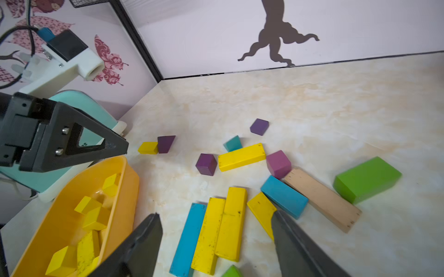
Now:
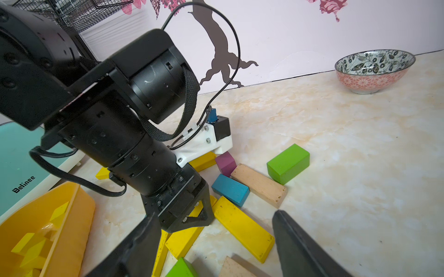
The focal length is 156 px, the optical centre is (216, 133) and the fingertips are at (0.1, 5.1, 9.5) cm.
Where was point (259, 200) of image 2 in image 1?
[321, 217]
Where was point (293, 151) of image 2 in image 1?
[378, 168]
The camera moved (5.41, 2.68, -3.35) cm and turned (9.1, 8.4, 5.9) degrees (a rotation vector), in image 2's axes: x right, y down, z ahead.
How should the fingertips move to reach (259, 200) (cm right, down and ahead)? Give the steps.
Same point in image 1: (321, 217)
Lens distortion: small
Without the rotation = (321, 217) rotated by (-9.1, -8.4, -5.9) degrees = (308, 232)
Parallax in x = 308 - 259 = 49 px
Pixels from centre = 308 - 216 = 92 px
Depth = (focal length · move right - pixels from centre · move ahead) / parallax = (156 · 5.41 - 92 · (-3.35)) / 49 = (843.96 - (-308.2)) / 49 = 1152.16 / 49 = 23.5 cm
Right of the camera ≈ 6.6 cm
Down from the camera ≈ 9.5 cm
From the fingertips = (right, down, depth) - fingertips = (6.6, 9.5, 23.5) - (0.1, 5.1, 9.5) = (6.5, 4.4, 14.0) cm
Would the fingertips close on that exact spot? no
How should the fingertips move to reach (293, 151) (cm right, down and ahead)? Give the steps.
Same point in image 1: (378, 168)
Lens distortion: small
Without the rotation = (378, 168) rotated by (-9.1, -8.4, -5.9) degrees = (345, 174)
Parallax in x = 345 - 293 = 52 px
Pixels from centre = 345 - 216 = 129 px
Depth = (focal length · move right - pixels from centre · move ahead) / parallax = (156 · 5.41 - 129 · (-3.35)) / 52 = (843.96 - (-432.15)) / 52 = 1276.11 / 52 = 24.5 cm
Right of the camera ≈ 12.2 cm
Down from the camera ≈ 2.7 cm
From the fingertips = (right, down, depth) - fingertips = (12.2, 2.7, 24.5) - (0.1, 5.1, 9.5) = (12.1, -2.4, 15.0) cm
Would the fingertips close on that exact spot? no
